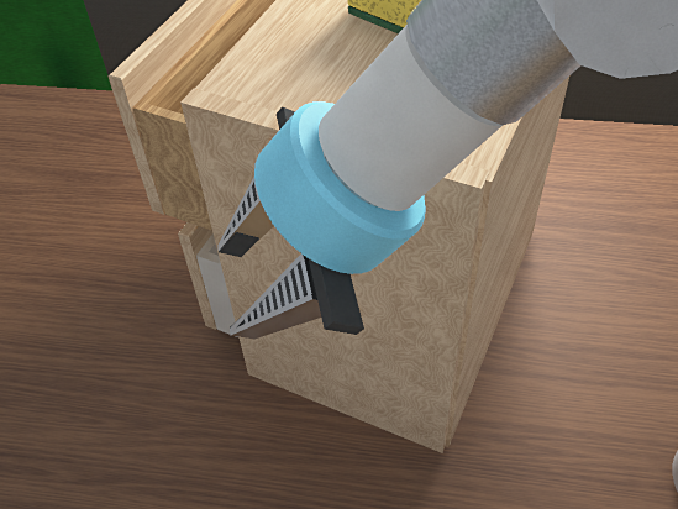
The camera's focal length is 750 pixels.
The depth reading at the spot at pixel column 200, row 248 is 26.4 inches.
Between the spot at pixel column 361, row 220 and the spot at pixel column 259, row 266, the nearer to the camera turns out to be the spot at pixel column 361, row 220.
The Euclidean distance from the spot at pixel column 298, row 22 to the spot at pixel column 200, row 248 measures 9.1 inches.
